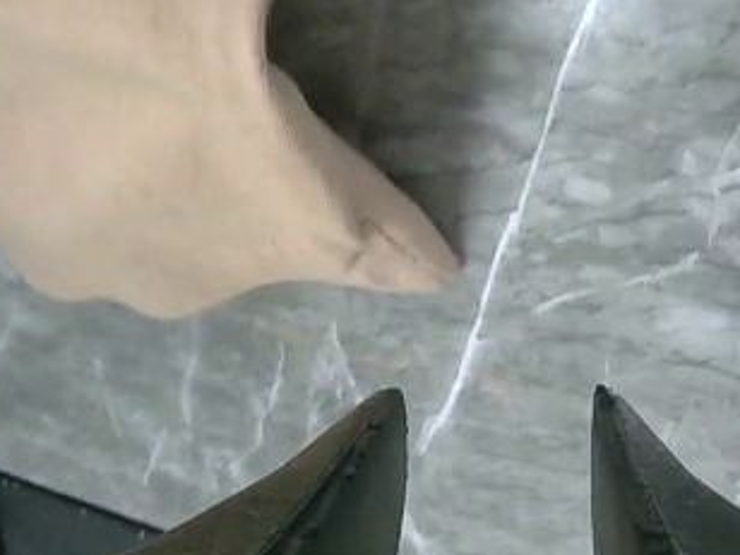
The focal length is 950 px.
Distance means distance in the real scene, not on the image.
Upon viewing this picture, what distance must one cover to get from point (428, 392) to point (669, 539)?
178mm

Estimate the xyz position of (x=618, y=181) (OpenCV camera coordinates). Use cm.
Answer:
(5.0, -1.9, 18.6)

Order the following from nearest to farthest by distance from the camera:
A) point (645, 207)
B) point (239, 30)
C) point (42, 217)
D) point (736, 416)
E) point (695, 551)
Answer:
point (695, 551) → point (239, 30) → point (645, 207) → point (736, 416) → point (42, 217)

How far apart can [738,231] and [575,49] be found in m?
0.048

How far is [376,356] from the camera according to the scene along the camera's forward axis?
26.3 centimetres

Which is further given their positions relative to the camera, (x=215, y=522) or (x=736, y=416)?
(x=736, y=416)

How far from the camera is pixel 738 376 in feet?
0.658

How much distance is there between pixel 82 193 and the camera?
0.216 m

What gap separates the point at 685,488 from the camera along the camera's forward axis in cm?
9.7

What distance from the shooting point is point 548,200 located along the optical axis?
19.9cm

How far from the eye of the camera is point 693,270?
7.48 inches

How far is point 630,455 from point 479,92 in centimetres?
10.2

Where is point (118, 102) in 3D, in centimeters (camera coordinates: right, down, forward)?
(-4.6, -3.3, 18.6)

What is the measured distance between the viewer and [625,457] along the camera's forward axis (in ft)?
0.357

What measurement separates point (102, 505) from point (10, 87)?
267mm

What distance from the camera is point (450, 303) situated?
0.768 feet

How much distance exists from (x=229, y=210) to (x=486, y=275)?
0.200ft

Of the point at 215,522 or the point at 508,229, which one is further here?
the point at 508,229

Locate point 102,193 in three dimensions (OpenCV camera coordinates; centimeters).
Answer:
(-5.6, -1.8, 21.3)

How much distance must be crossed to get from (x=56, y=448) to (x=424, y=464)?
0.632 ft

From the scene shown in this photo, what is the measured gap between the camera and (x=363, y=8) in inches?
7.64

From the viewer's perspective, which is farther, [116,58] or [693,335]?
[693,335]

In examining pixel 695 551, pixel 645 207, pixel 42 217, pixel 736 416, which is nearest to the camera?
pixel 695 551
